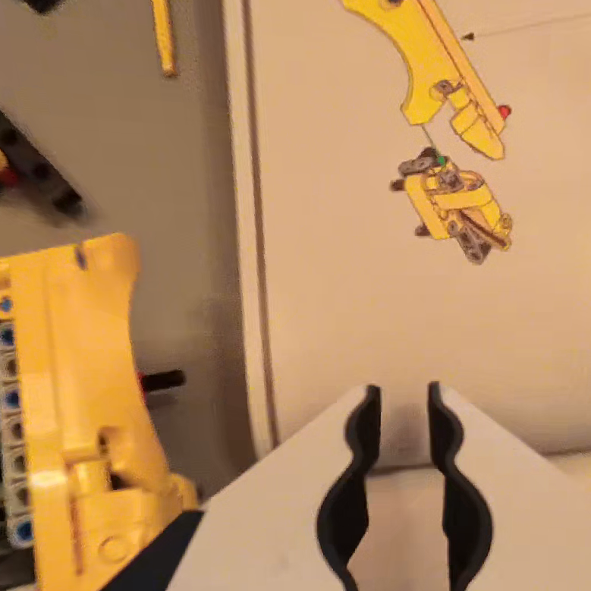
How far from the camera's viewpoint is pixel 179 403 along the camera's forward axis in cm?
19.8

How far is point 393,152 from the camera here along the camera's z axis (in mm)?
179

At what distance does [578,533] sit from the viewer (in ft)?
0.255

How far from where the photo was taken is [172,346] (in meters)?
0.207

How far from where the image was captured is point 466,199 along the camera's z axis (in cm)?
17.1

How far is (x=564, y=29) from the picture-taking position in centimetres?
18.0

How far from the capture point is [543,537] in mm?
78

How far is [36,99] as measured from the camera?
25.3 cm

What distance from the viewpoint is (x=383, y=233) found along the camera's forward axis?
172 millimetres
